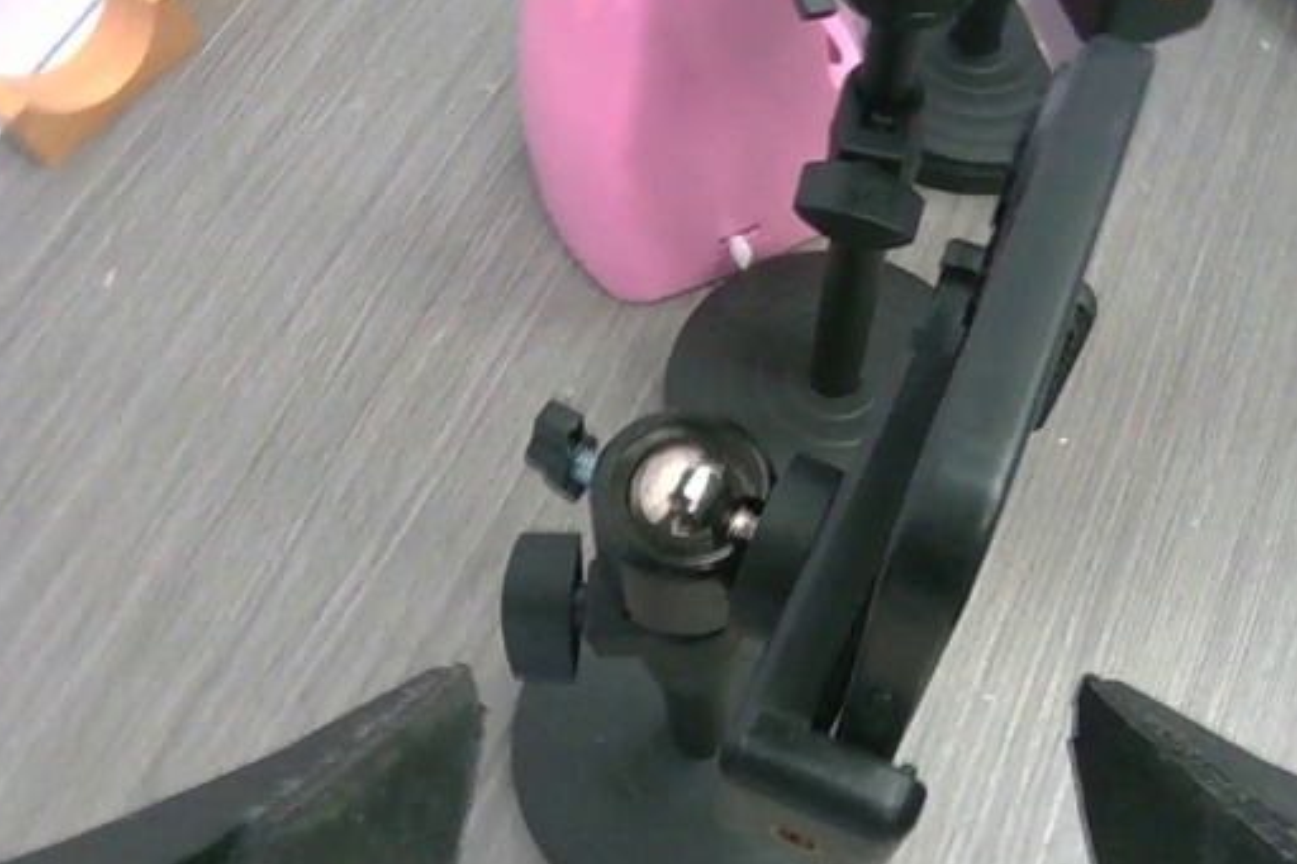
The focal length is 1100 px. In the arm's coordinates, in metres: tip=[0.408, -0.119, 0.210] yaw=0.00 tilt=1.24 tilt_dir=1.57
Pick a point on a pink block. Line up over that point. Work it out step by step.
Pink block: pixel (682, 77)
Going straight down, the gripper lands at: (766, 697)
Offset right in the picture ≈ -0.026 m
Offset up in the picture ≈ 0.208 m
Picture right, in the arm's axes = (cos(yaw), sin(yaw)) = (cos(0.00), sin(0.00)) = (1.000, 0.000)
Picture up, in the arm's axes = (-sin(yaw), cos(yaw)) = (0.000, 1.000)
Move = offset right × picture right + offset up × picture up = -0.026 × (1.000, 0.000) + 0.208 × (0.000, 1.000) = (-0.026, 0.208) m
New position = tip + move = (0.408, -0.119) + (-0.026, 0.208) = (0.382, 0.089) m
Length of the move = √((-0.026)² + 0.208²) = 0.210 m
Lined up before the move (within 0.02 m)? 0.210 ≥ 0.02, so no
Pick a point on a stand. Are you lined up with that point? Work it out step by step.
Stand: pixel (989, 77)
Going straight down, the gripper lands at: (766, 697)
Offset right in the picture ≈ 0.081 m
Offset up in the picture ≈ 0.281 m
Picture right, in the arm's axes = (cos(yaw), sin(yaw)) = (cos(0.00), sin(0.00)) = (1.000, 0.000)
Picture up, in the arm's axes = (-sin(yaw), cos(yaw)) = (0.000, 1.000)
Move = offset right × picture right + offset up × picture up = 0.081 × (1.000, 0.000) + 0.281 × (0.000, 1.000) = (0.081, 0.281) m
New position = tip + move = (0.408, -0.119) + (0.081, 0.281) = (0.489, 0.162) m
Length of the move = √(0.081² + 0.281²) = 0.292 m
Lined up (within 0.02 m)? 0.292 ≥ 0.02, so no
